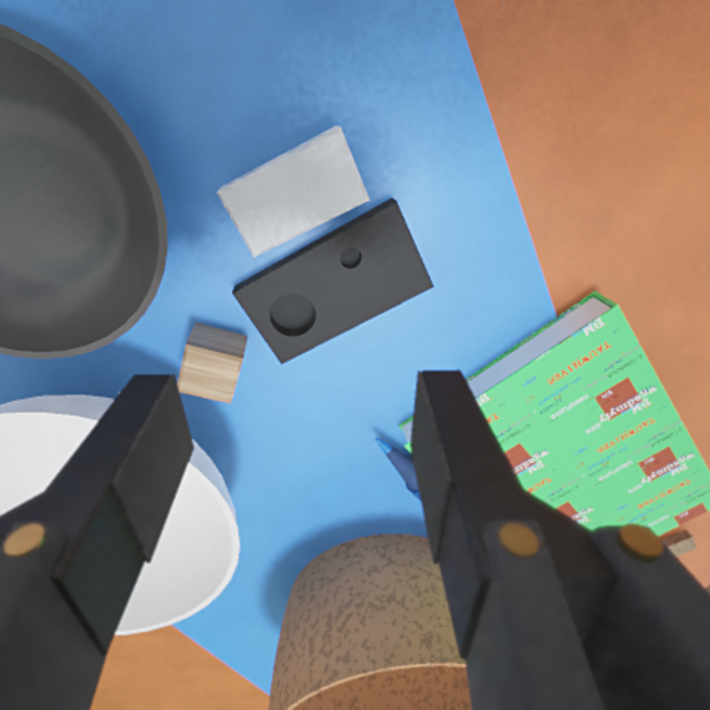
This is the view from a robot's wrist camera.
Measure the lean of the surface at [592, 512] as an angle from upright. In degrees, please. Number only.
90
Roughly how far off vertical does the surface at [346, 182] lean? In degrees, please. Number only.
90
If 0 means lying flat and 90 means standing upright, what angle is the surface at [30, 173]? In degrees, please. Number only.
0
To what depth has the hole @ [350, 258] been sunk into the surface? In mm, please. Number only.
6
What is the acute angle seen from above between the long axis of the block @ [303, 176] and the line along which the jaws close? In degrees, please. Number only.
23
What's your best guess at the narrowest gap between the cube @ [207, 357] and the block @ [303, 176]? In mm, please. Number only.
44
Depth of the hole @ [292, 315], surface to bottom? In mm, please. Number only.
8
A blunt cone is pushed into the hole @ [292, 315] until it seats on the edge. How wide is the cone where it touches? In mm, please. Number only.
21
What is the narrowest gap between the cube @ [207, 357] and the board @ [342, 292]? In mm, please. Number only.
8
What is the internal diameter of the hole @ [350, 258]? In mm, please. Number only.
9
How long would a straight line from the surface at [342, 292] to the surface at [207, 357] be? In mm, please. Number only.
66
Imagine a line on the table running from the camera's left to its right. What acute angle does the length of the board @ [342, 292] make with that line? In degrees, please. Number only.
26
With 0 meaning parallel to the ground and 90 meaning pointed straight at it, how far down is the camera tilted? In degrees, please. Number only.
60
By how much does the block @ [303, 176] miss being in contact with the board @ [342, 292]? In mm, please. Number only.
8
